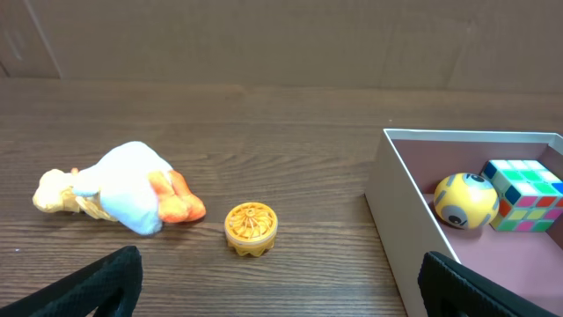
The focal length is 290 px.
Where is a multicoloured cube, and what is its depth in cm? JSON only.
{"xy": [529, 187], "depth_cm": 28.2}
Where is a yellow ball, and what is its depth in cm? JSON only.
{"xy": [466, 197], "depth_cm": 27.7}
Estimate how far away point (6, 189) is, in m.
0.330
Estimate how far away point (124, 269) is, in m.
0.085
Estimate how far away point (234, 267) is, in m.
0.264
